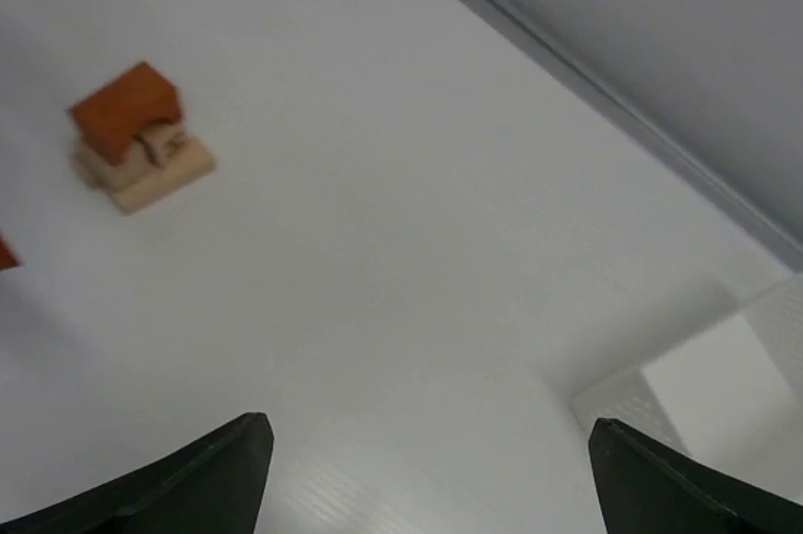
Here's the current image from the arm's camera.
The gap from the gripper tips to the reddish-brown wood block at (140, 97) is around 33.3 centimeters.
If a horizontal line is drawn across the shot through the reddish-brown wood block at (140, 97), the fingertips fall below it.
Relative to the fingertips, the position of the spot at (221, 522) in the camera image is lower.
